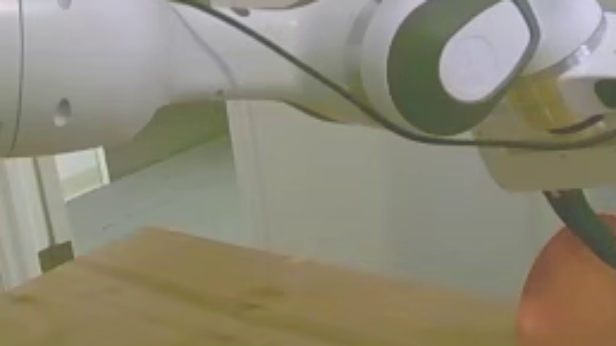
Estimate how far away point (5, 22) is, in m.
0.42
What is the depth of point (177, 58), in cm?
56.6
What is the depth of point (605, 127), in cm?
64.1
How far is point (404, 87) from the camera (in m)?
0.55
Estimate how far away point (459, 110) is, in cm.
55.1
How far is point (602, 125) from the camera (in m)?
0.64
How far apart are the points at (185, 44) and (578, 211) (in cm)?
34.4
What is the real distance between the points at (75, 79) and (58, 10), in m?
0.03
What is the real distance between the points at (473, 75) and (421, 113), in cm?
3.8
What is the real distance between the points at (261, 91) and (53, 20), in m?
0.22
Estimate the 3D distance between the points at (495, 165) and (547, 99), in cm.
12.5
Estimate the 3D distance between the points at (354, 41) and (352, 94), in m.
0.04
